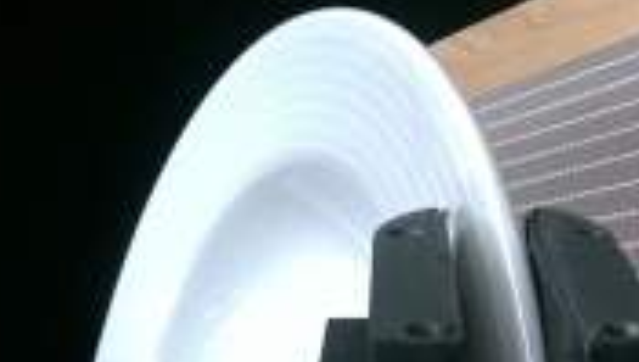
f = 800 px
| plate (x, y) | 272,246 |
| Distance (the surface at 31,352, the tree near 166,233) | No tree visible |
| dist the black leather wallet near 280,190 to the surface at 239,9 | Not visible |
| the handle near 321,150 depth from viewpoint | Handle not visible |
